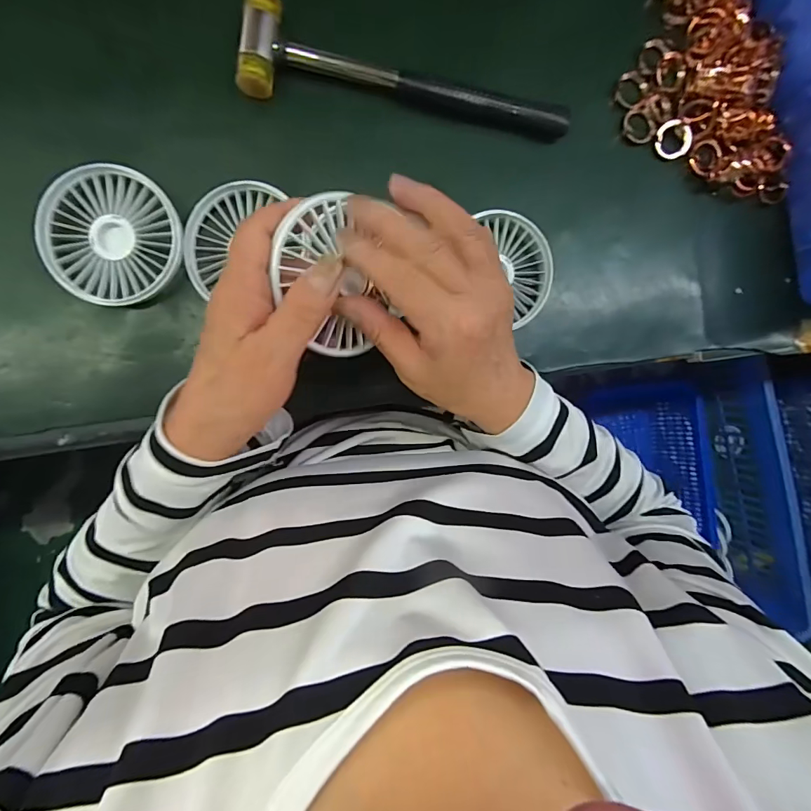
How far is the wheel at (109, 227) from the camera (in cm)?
29.2
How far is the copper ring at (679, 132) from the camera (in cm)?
34.5
